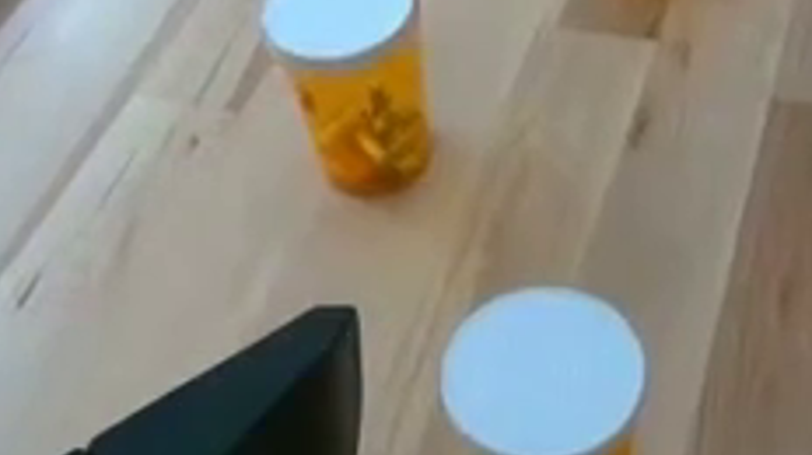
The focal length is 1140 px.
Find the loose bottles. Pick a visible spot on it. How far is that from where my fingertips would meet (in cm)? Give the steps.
Where the fingertips would meet: at (659, 375), depth ≈ 11.0 cm
Loose bottles: at (344, 64), depth ≈ 32.1 cm
Forward = object depth - fingertip depth = 32.1 - 11.0 = 21.1 cm
Right of the fingertips ≈ -6.9 cm
Down from the fingertips ≈ -5.1 cm
Straight-line distance = sqrt(forward^2 + right^2 + down^2) = sqrt(21.1^2 + (-6.9)^2 + (-5.1)^2) = 22.8 cm
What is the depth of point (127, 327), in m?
0.34
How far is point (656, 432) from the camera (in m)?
0.31
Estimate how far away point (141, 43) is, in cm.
42.4
